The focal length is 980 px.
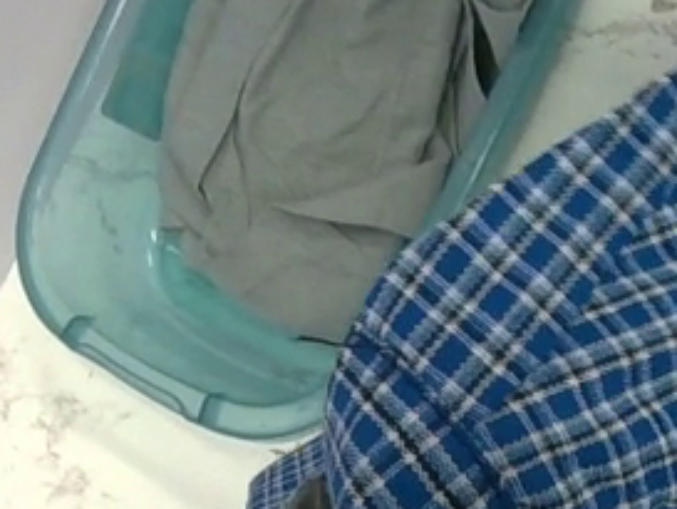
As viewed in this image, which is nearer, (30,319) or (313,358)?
(313,358)

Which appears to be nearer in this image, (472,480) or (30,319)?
(472,480)

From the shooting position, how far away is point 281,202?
535 mm

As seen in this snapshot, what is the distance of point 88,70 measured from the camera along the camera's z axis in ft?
1.845

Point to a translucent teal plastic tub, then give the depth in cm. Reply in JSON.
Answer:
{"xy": [85, 224], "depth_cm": 55.9}

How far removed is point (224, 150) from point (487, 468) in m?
0.442

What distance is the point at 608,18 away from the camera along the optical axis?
517mm

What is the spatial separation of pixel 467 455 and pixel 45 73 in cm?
55.5

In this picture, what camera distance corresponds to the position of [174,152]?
0.569 metres

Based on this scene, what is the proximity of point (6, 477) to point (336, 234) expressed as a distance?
282mm

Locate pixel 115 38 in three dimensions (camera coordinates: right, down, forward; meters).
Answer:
(-0.125, -0.119, 0.564)

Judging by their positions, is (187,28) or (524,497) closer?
(524,497)

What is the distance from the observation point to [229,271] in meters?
0.539

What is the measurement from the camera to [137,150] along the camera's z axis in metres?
0.582

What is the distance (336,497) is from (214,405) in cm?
35.5

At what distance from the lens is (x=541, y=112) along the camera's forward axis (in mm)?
520

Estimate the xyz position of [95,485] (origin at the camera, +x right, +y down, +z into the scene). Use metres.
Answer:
(-0.149, 0.141, 0.586)

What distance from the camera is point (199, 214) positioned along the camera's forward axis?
559mm
